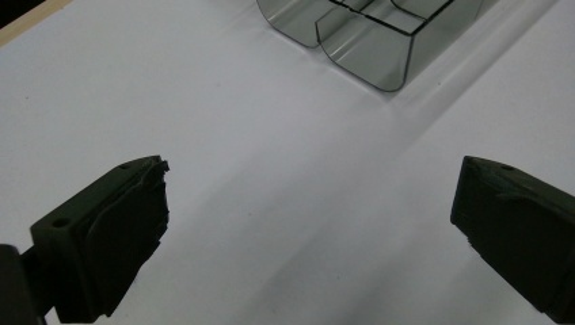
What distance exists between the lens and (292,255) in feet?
0.449

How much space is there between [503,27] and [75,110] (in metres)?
0.291

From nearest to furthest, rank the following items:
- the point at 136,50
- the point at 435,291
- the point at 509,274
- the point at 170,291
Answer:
1. the point at 509,274
2. the point at 435,291
3. the point at 170,291
4. the point at 136,50

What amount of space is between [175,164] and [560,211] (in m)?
0.169

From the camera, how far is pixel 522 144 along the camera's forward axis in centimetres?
13.8

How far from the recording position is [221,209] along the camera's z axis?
0.509 feet

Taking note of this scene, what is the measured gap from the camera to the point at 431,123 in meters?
0.152

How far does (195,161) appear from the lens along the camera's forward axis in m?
0.173

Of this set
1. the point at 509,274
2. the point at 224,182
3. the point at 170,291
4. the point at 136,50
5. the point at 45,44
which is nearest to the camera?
the point at 509,274

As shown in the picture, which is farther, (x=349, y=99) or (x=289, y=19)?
(x=289, y=19)

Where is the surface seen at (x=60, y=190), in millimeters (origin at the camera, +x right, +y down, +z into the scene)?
(-144, 17, 185)

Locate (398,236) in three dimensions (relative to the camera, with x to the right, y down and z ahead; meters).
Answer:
(0.049, 0.033, 0.131)

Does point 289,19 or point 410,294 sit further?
point 289,19

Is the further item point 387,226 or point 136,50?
point 136,50

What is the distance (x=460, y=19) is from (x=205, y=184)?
0.161m

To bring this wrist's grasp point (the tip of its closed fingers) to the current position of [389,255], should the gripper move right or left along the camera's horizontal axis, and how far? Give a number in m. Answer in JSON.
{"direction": "right", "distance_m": 0.035}

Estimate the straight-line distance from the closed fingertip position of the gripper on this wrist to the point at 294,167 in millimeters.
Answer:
46

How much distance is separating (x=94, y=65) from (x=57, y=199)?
4.66 inches

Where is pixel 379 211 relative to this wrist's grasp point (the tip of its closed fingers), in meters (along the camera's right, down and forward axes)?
(0.033, 0.021, 0.026)

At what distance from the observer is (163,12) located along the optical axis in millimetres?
251

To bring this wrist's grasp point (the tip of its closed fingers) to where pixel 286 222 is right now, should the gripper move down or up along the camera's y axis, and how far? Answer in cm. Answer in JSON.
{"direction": "down", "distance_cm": 2.8}

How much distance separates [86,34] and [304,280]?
0.936ft

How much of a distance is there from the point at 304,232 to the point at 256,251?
2.5cm

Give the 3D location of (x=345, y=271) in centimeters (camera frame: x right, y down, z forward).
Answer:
(2.5, 4.8, 12.9)

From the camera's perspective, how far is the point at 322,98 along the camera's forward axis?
0.175m

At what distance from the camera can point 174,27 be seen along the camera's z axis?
0.781 feet

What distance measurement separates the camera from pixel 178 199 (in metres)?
0.164
